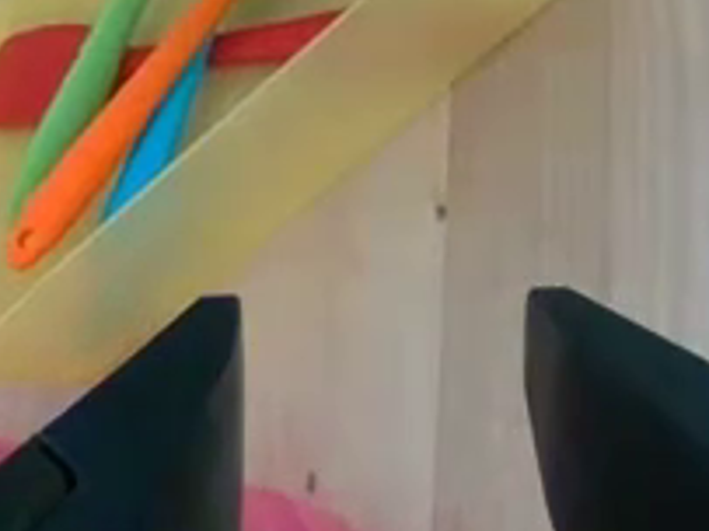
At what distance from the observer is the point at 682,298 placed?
0.954 feet

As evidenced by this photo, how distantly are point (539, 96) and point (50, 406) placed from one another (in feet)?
0.62

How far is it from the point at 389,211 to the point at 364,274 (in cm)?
2.0

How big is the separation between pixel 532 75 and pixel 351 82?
5.6 centimetres

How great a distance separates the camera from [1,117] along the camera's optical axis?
0.40 metres

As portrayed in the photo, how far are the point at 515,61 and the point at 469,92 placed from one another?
16 mm

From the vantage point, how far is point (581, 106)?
314 millimetres

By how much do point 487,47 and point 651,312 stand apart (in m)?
0.09

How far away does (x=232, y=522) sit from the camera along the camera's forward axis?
3.85 inches

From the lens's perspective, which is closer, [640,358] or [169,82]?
[640,358]

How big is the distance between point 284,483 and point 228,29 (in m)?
0.15

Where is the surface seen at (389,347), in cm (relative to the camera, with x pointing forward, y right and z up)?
(32.5, 0.9, -2.2)

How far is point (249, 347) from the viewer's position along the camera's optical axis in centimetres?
34.6

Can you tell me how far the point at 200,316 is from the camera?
0.10 metres

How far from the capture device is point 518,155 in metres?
0.32

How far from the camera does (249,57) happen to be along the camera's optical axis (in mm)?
365

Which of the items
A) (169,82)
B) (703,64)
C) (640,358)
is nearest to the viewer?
(640,358)

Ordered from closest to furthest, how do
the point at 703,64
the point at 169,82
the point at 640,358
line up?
the point at 640,358 < the point at 703,64 < the point at 169,82

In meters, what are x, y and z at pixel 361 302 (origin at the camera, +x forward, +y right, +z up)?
(0.332, 0.001, -0.010)

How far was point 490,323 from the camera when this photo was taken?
1.026 feet

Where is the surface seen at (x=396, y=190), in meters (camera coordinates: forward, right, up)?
(0.335, 0.012, 0.023)

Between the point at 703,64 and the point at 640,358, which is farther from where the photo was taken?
the point at 703,64
